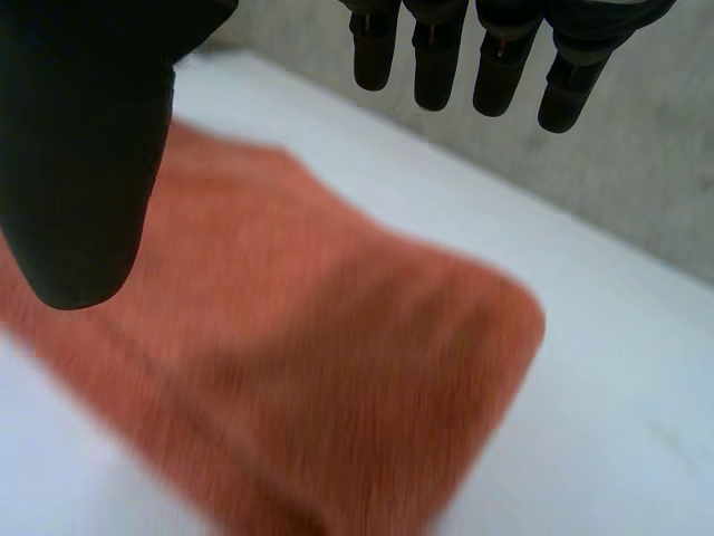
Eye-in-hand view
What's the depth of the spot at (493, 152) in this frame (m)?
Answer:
0.64
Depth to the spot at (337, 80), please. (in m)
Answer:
0.74
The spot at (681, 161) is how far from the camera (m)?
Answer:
0.53
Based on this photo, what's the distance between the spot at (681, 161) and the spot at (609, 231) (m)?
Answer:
0.11
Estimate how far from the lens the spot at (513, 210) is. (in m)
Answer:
0.54
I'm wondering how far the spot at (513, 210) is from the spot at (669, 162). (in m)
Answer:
0.20
